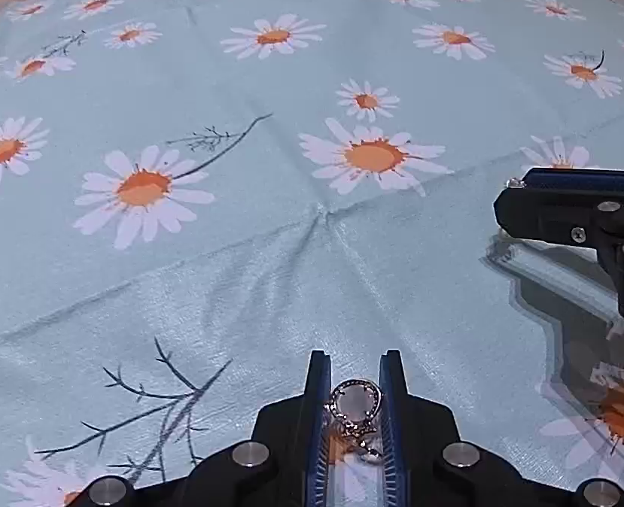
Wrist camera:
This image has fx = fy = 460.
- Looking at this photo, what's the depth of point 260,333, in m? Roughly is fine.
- About 0.15 m.
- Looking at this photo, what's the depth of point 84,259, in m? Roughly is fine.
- About 0.16 m.
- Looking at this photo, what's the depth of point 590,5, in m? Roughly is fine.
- About 0.41 m.
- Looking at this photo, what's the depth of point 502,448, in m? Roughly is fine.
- About 0.12 m.
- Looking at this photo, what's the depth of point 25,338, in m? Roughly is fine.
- About 0.14 m.
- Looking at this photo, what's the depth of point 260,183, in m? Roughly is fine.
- About 0.19 m.
